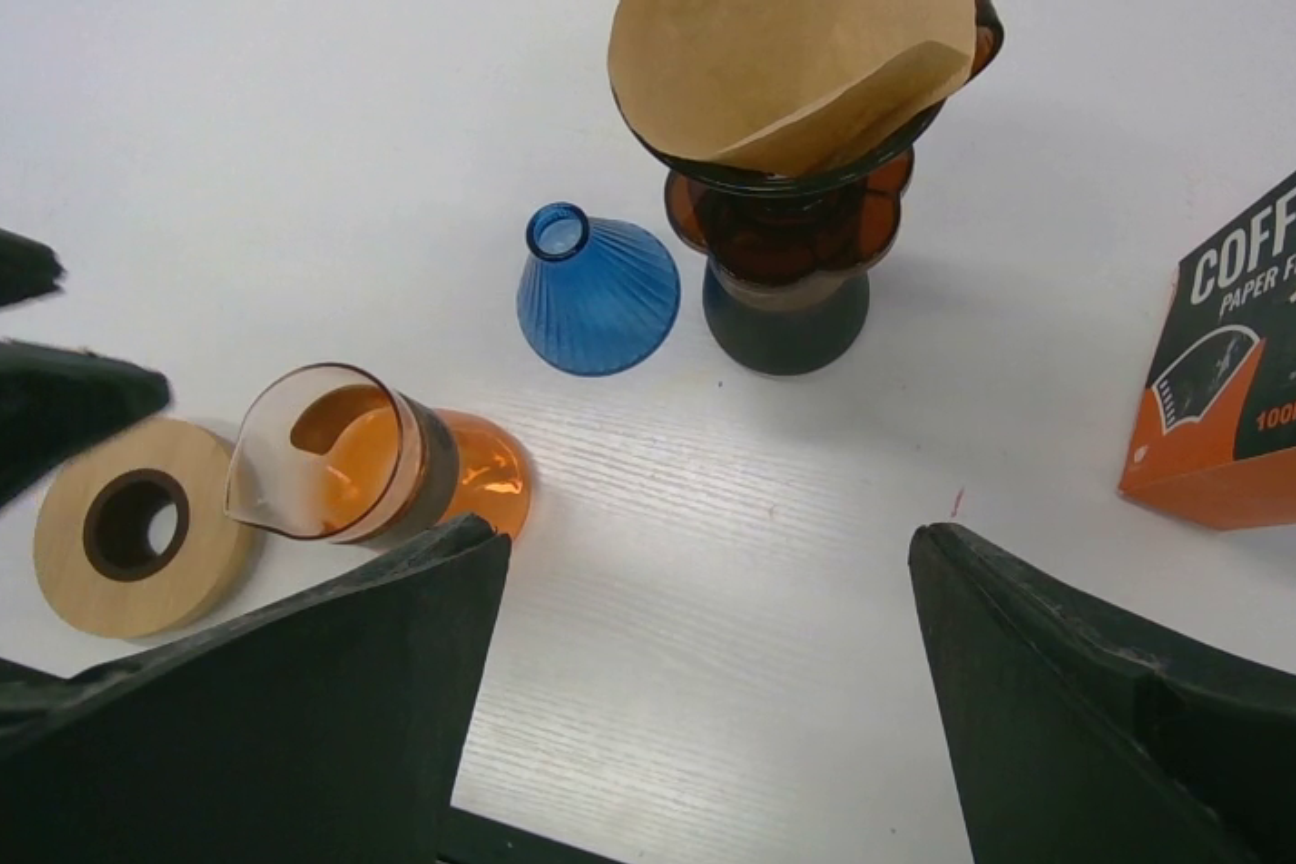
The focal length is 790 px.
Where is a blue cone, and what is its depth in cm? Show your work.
Position in the image: (598, 298)
Edges: (521, 282), (677, 304)
Span in the image = sqrt((677 - 521)^2 + (304 - 282)^2) = 158 px
Actual span: about 9.0 cm
Depth = focal length * actual span / span in the image = 790 * 9.0 / 158 = 45.0 cm
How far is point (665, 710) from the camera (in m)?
0.40
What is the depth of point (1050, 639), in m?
0.09
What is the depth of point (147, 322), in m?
0.48
